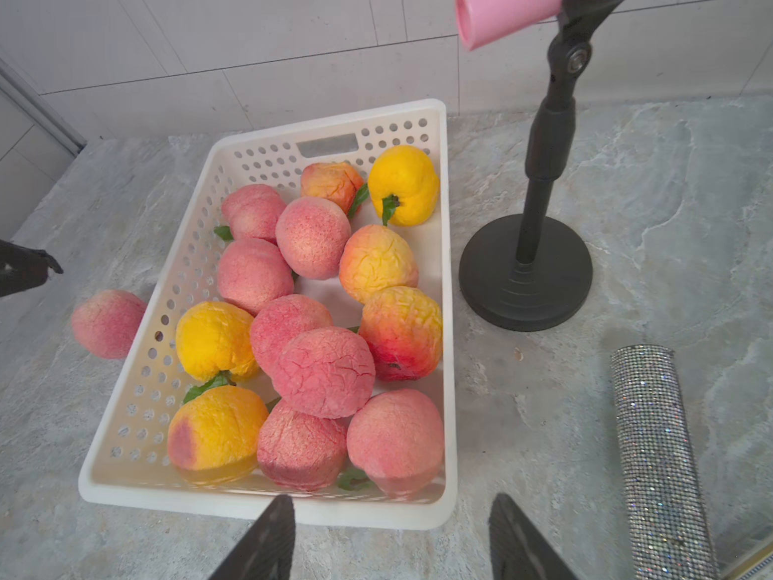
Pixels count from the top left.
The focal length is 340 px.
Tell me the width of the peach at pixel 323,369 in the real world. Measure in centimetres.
6.2 centimetres
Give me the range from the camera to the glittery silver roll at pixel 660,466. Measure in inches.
7.9 inches
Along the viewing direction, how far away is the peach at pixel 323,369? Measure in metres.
0.206 metres
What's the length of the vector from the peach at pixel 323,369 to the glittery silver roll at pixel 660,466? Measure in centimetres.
21.0 centimetres
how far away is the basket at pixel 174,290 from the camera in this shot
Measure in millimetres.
309 millimetres
